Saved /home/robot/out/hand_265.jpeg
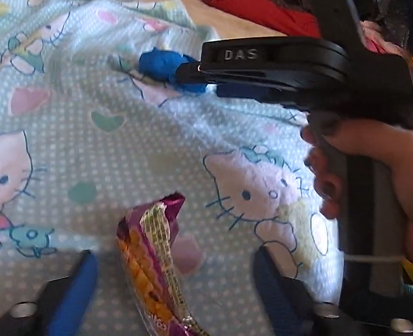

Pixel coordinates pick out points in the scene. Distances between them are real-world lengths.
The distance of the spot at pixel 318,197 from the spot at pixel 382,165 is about 4.0 inches.
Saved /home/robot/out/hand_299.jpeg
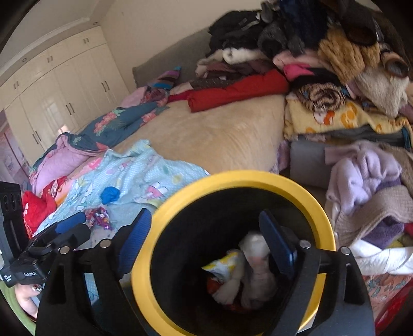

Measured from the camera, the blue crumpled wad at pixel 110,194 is 14.8 inches away.
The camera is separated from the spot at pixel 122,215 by 12.4 inches.
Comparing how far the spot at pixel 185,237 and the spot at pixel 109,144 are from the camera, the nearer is the spot at pixel 185,237.
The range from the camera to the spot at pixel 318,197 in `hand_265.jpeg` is 9.1 inches.
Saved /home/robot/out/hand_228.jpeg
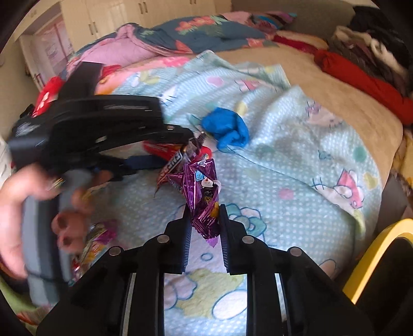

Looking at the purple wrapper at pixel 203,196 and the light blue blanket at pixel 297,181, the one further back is the light blue blanket.
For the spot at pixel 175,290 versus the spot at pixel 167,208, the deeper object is the spot at pixel 167,208.
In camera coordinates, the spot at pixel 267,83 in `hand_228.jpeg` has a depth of 11.0 inches.
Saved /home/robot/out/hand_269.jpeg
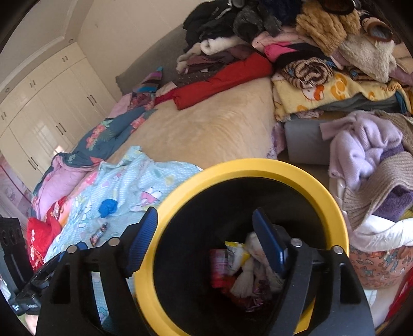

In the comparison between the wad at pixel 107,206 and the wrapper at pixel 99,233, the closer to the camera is the wrapper.
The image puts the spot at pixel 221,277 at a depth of 11.4 inches.
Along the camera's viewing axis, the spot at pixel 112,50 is 62.7 inches out.
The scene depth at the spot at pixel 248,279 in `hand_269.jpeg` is 10.5 inches.
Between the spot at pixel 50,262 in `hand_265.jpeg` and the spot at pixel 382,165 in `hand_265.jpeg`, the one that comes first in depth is the spot at pixel 50,262 in `hand_265.jpeg`.
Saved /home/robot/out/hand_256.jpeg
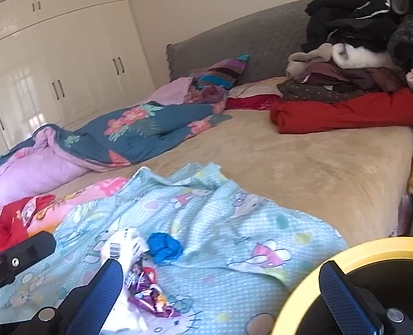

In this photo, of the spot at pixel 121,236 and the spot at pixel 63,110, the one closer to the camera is the spot at pixel 121,236.
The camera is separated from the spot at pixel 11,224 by 21.7 inches.
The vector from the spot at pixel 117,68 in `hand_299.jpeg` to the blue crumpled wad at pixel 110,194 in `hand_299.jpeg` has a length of 125.1 inches.
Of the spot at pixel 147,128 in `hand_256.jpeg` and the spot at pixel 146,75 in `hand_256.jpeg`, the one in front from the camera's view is the spot at pixel 147,128 in `hand_256.jpeg`.
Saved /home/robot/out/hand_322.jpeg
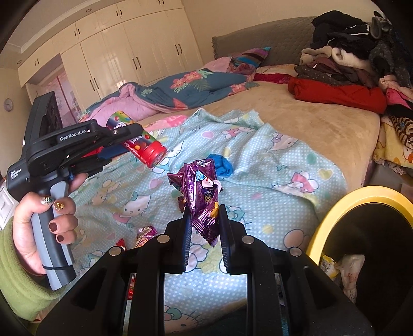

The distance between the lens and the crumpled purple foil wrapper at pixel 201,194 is 4.4 inches.
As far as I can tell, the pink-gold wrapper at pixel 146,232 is 8.8 inches from the camera.
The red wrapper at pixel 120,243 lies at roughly 9.5 inches from the camera.
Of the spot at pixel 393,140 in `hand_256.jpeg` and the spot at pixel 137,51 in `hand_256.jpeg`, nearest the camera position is the spot at pixel 393,140 in `hand_256.jpeg`.
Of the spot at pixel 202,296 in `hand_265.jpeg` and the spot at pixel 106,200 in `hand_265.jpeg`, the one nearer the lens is the spot at pixel 202,296 in `hand_265.jpeg`.
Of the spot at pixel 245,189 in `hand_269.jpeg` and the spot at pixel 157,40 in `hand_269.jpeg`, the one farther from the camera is the spot at pixel 157,40 in `hand_269.jpeg`.
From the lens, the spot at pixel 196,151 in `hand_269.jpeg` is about 15.6 inches away.
